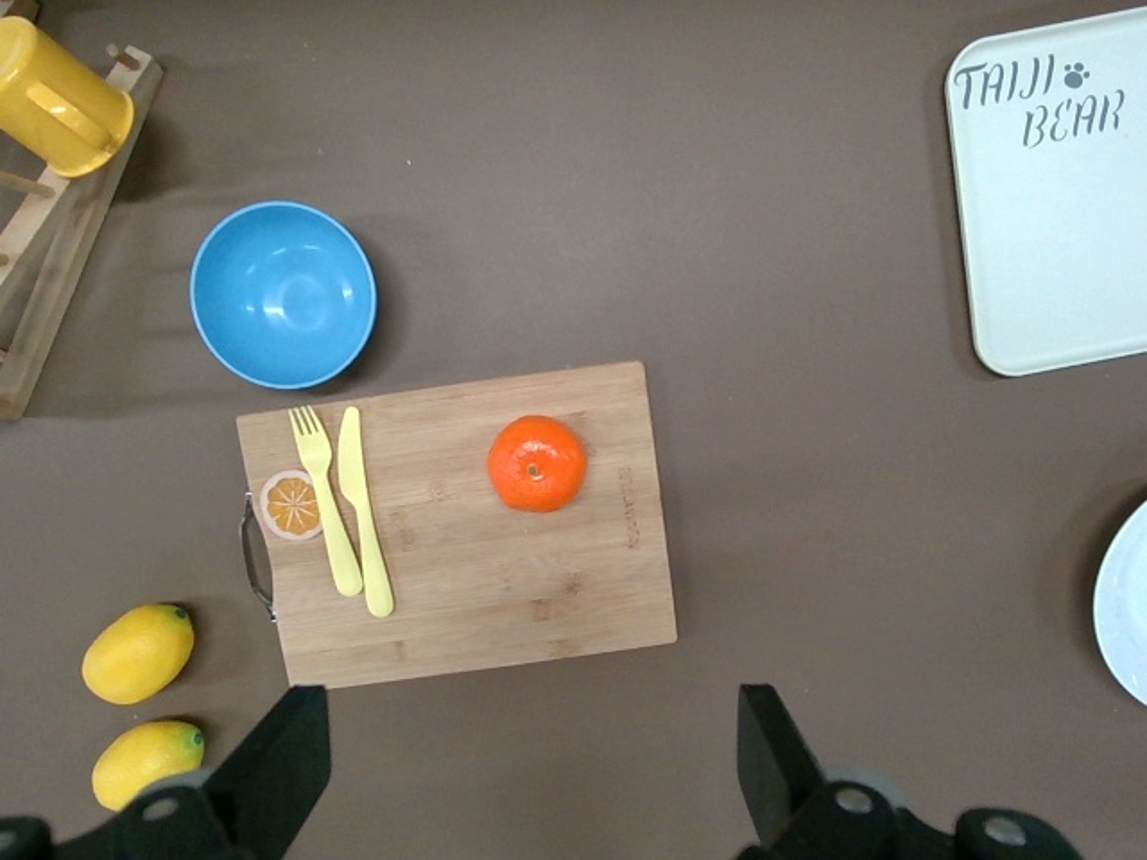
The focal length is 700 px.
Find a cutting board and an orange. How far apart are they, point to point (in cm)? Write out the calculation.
Cutting board: at (499, 586), depth: about 57.4 cm
Orange: at (534, 464), depth: about 50.4 cm
Difference in the image plane: about 10.9 cm
Depth difference = 57.4 - 50.4 = 7.0 cm
Straight-line distance = sqrt(difference in the image plane^2 + depth difference^2) = sqrt(10.9^2 + 7.0^2) = 13.0 cm
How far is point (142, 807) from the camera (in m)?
0.10
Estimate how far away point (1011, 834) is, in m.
0.09
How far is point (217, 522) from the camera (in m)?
0.58
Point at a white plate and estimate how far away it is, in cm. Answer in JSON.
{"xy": [1121, 586], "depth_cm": 58.0}
